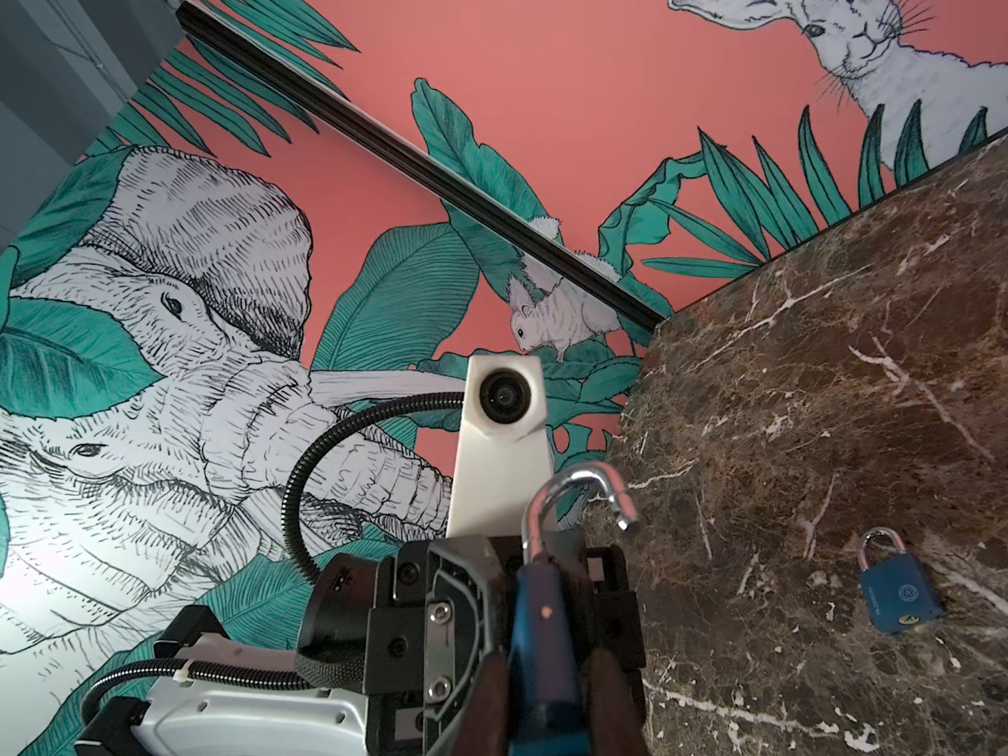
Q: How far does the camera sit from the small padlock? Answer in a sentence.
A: The depth at the small padlock is 28.2 centimetres.
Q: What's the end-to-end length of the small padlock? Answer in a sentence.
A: The true length of the small padlock, not its pixel size, is 6.7 centimetres.
